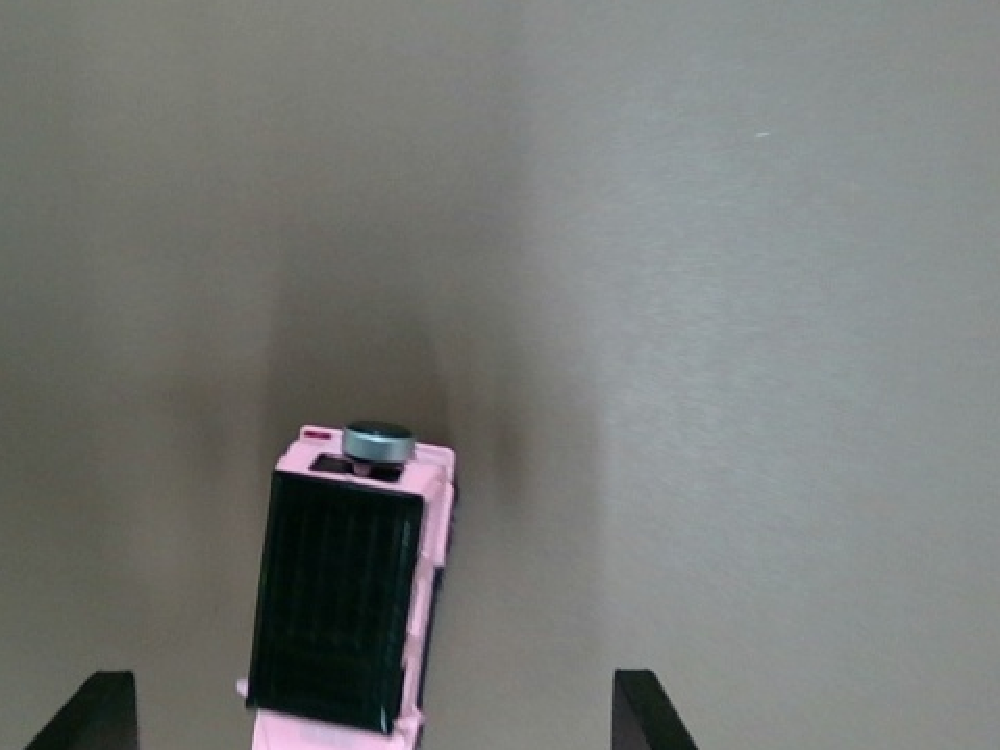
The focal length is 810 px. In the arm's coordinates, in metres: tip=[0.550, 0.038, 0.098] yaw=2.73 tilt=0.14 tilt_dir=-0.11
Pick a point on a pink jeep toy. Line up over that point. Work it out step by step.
Pink jeep toy: pixel (363, 494)
Going straight down, the gripper lands at: (419, 579)
Offset right in the picture ≈ -0.014 m
Offset up in the picture ≈ 0.023 m
Picture right, in the arm's axes = (cos(yaw), sin(yaw)) = (cos(2.73), sin(2.73)) = (-0.916, 0.400)
Picture up, in the arm's axes = (-sin(yaw), cos(yaw)) = (-0.400, -0.916)
Move = offset right × picture right + offset up × picture up = -0.014 × (-0.916, 0.400) + 0.023 × (-0.400, -0.916) = (0.004, -0.027) m
Goal = tip + move = (0.550, 0.038) + (0.004, -0.027) = (0.554, 0.011) m
Distance to move = √(0.004² + (-0.027)²) = 0.027 m
Lined up to begin with (within 0.02 m)? 0.027 ≥ 0.02, so no
